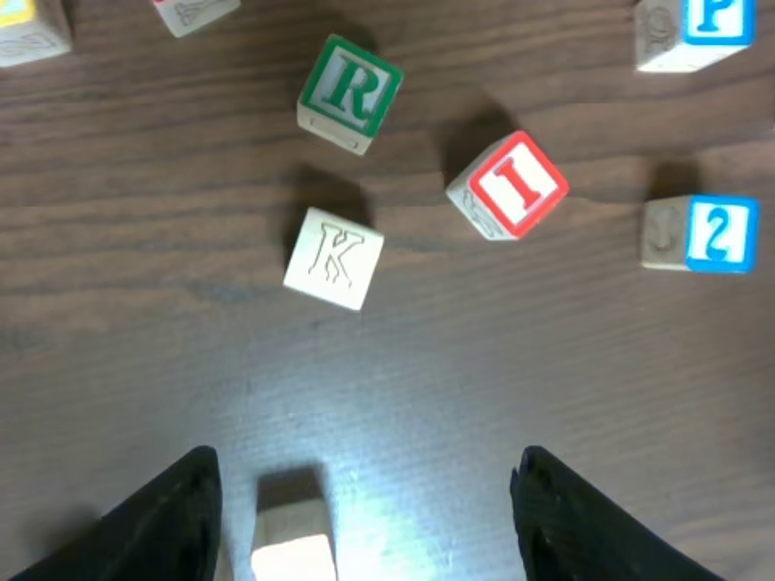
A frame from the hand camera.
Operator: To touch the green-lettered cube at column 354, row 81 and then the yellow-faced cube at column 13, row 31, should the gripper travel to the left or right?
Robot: left
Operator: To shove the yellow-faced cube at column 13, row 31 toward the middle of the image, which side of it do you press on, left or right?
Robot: left
